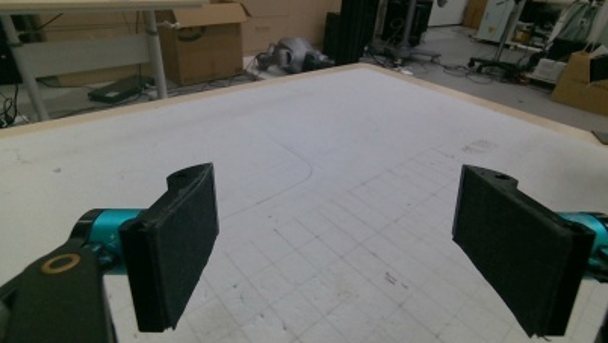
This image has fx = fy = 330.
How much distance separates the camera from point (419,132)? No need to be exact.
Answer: Looks like 40 centimeters.
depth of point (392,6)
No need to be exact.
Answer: I'd estimate 348 centimeters.
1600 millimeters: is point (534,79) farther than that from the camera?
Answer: yes
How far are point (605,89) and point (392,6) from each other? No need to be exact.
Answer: Looks like 204 centimeters.
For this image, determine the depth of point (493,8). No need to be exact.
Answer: Estimated at 382 centimeters.
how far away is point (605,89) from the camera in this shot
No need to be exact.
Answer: 236 centimeters, roughly.
